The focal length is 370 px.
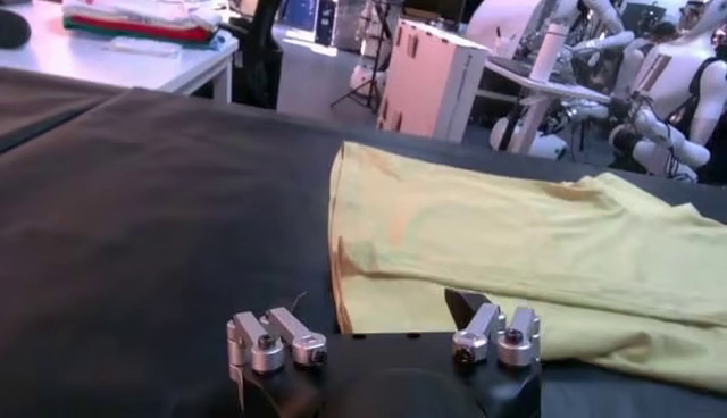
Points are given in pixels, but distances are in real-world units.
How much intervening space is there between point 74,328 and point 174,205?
0.137m

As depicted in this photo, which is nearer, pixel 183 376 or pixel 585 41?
pixel 183 376

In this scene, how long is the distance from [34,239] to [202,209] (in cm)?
11.5

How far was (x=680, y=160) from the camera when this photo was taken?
1660 mm

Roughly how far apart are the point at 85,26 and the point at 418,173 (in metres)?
0.749

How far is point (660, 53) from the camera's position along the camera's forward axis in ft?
5.797

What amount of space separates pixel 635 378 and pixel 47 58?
0.854 metres

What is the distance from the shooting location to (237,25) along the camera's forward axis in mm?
1758

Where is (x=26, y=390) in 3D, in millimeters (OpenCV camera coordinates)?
(-162, 86, 178)

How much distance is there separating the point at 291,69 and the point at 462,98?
3457mm

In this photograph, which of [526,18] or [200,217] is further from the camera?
[526,18]

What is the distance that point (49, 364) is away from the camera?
19.0 centimetres

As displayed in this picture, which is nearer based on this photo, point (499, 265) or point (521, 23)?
point (499, 265)

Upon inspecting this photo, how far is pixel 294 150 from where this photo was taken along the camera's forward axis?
0.470 meters

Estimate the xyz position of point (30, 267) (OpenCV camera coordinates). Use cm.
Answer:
(-21.5, 3.7, 23.9)

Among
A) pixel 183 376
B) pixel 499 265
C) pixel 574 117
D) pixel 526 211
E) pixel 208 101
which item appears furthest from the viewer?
pixel 574 117

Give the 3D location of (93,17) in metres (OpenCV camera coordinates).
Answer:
(-0.536, -0.381, 0.733)

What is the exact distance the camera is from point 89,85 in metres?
0.526

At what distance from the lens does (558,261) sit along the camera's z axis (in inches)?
14.46

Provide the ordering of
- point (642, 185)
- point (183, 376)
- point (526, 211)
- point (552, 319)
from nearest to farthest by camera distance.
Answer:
point (183, 376), point (552, 319), point (526, 211), point (642, 185)

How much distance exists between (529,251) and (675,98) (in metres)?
1.935

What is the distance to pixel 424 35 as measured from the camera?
1356 millimetres

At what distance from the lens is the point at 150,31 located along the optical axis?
2.568ft
